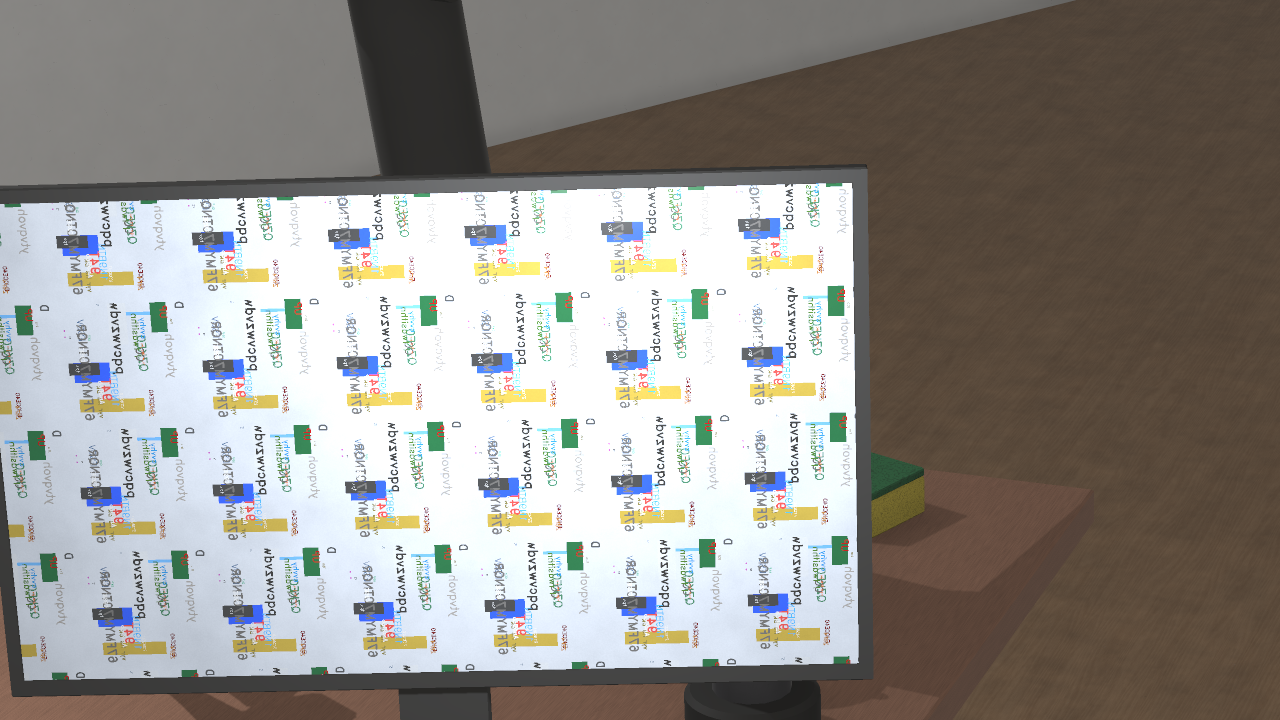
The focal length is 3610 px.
How far into the scene is the spot at (472, 655), counting from the camera? Round it. Tell me briefly. -> Close to 2.2 m.
distance camera the spot at (746, 705)
Round it. Tell me briefly. -> About 2.4 m.
Give an estimate of the distance between the spot at (746, 705) and the spot at (1201, 104). Round it. Tell me briefly. -> Roughly 4.1 m in a straight line.
Which would the camera see as farther away: the spot at (1201, 104) or the spot at (615, 624)? Answer in a sentence. -> The spot at (1201, 104) is deeper.
What is the distance between the camera and the spot at (892, 448)? Round it. Answer in a sentence. -> It's about 4.9 m away.
